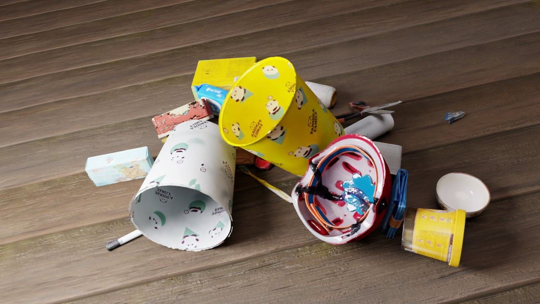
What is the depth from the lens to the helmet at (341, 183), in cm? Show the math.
Edges: (342, 135), (342, 244)
Physical span parallel to the image plane: about 24.5 cm
Span in pixels = 244 - 135 = 109 px
Focal length: about 390 px
Distance = focal length * physical span / span in pixels = 390 * 24.5 / 109 = 87.7 cm
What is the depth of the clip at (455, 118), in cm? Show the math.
Edges: (445, 120), (462, 111)
Physical span parallel to the image plane: about 5.6 cm
Span in pixels = sqrt((462 - 445)^2 + (120 - 111)^2) = 19 px
Distance = focal length * physical span / span in pixels = 390 * 5.6 / 19 = 114.9 cm
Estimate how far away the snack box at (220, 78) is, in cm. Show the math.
Edges: (196, 66), (256, 62)
Physical span parallel to the image plane: about 20.3 cm
Span in pixels = sqrt((256 - 196)^2 + (66 - 62)^2) = 60 px
Distance = focal length * physical span / span in pixels = 390 * 20.3 / 60 = 131.9 cm
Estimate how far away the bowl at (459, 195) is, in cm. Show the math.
Edges: (435, 195), (490, 195)
Physical span parallel to the image plane: about 12.7 cm
Span in pixels = 490 - 435 = 55 px
Distance = focal length * physical span / span in pixels = 390 * 12.7 / 55 = 90.1 cm
